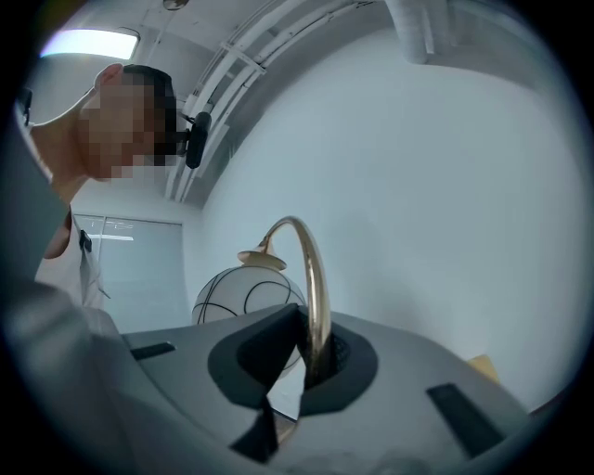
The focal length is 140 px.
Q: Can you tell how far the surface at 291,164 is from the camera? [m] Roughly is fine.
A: ~0.78 metres
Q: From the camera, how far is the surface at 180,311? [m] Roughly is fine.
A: ~1.30 metres
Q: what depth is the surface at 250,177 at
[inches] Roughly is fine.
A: ~42 inches
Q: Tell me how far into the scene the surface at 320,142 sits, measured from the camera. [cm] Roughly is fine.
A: ~67 centimetres
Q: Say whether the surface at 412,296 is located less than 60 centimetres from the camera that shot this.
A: yes
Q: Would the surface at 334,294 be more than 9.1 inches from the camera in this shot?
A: yes
